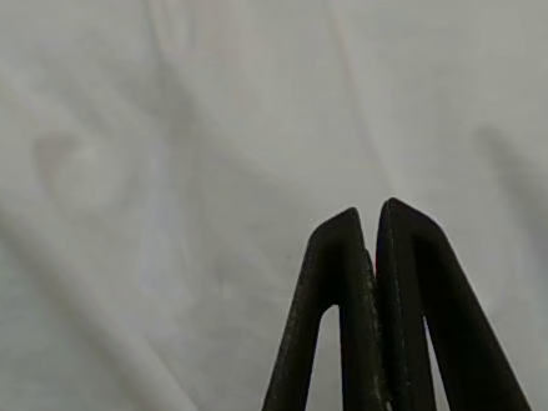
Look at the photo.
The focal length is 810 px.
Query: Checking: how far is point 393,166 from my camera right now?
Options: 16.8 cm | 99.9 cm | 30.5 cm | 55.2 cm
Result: 30.5 cm
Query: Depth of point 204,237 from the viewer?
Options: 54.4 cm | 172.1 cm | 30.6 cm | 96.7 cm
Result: 30.6 cm
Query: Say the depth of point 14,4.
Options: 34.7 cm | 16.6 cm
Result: 34.7 cm
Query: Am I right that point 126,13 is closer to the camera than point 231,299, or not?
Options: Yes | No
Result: No
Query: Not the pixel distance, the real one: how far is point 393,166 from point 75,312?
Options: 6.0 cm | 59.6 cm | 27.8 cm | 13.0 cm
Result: 13.0 cm
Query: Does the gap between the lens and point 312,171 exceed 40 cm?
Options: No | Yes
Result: No
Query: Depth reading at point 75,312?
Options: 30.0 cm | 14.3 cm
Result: 30.0 cm
